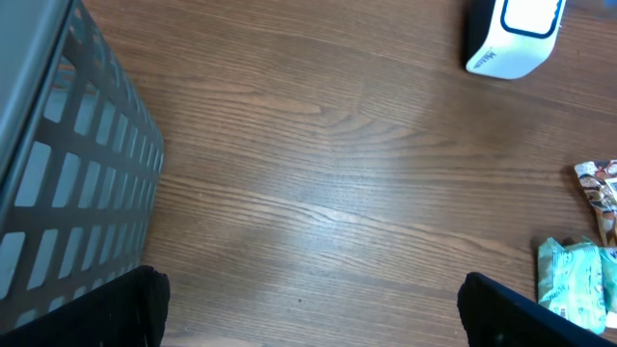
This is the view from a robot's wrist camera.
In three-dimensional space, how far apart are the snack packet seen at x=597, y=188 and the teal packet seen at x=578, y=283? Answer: ~4.9 inches
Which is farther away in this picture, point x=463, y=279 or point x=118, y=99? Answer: Point x=463, y=279 sits farther back.
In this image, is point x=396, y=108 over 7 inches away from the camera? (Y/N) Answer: Y
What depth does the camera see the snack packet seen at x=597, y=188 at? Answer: About 15.6 inches from the camera.
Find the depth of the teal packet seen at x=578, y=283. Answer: Somewhere near 14.9 inches.
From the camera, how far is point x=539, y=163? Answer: Approximately 16.8 inches.
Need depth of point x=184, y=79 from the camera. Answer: 14.7 inches.
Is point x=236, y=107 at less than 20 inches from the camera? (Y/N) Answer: Y
